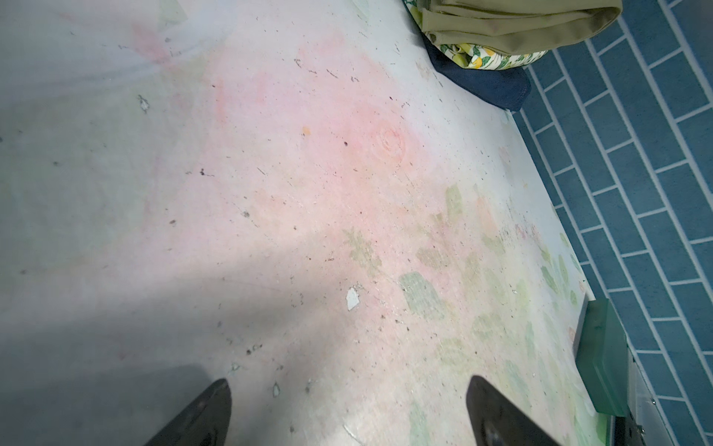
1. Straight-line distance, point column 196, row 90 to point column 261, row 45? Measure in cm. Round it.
6cm
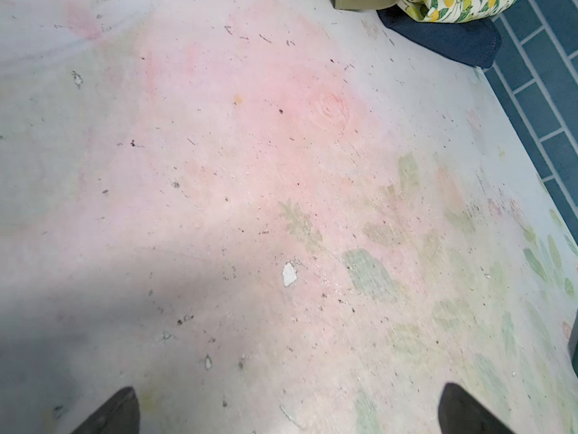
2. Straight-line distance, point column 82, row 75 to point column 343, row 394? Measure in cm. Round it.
19cm
